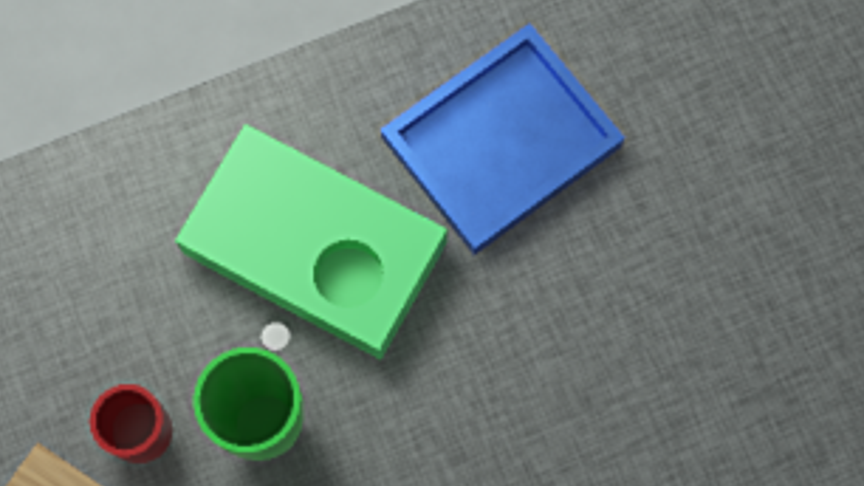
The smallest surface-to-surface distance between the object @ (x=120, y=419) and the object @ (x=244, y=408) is 3.4 centimeters.
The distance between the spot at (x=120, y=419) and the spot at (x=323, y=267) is 18.5 centimeters.
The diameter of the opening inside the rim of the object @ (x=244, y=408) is 6.2 centimeters.
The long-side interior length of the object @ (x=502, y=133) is 12.3 centimeters.
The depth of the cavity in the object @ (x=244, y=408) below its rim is 10.4 centimeters.
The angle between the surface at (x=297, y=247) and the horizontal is 0 degrees.
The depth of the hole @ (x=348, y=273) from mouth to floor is 2.4 centimeters.
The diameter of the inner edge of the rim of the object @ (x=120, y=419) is 4.2 centimeters.
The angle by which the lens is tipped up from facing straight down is 16 degrees.
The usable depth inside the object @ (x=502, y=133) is 1.3 centimeters.
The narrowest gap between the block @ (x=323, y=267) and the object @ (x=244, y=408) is 5.2 centimeters.
